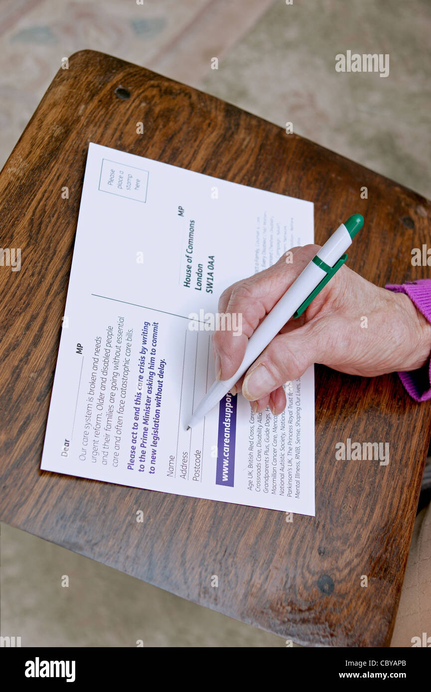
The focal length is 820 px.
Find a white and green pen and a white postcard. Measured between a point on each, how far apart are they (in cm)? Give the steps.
White and green pen: at (287, 307), depth ≈ 40.4 cm
White postcard: at (157, 340), depth ≈ 42.3 cm
Difference in the image plane ≈ 6.7 cm
Depth difference = 42.3 - 40.4 = 1.9 cm
Straight-line distance = √(difference in the image plane² + depth difference²) = √(6.7² + 1.9²) = 7.0 cm
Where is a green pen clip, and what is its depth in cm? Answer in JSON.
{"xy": [322, 282], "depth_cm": 40.2}
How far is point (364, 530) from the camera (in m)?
0.415
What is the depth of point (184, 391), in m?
0.417
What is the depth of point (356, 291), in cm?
44.0
